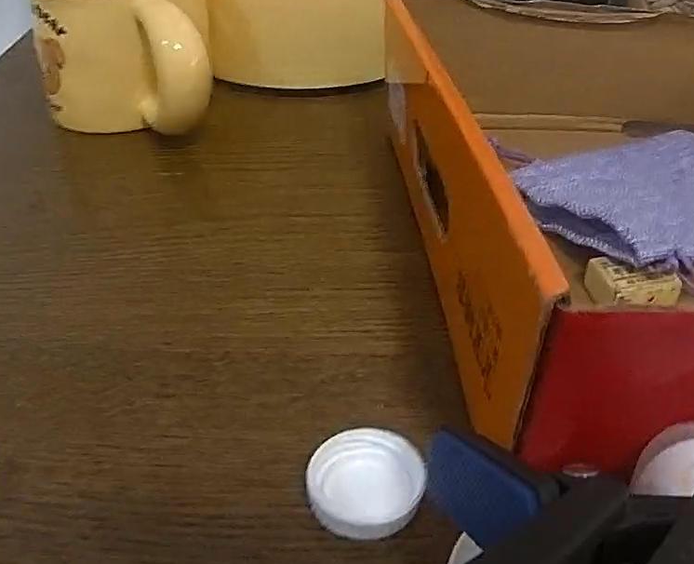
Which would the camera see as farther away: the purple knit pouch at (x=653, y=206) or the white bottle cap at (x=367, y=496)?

The purple knit pouch.

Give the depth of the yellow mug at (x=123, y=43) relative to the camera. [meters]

0.31 m.

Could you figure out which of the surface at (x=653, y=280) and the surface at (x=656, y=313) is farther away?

The surface at (x=653, y=280).

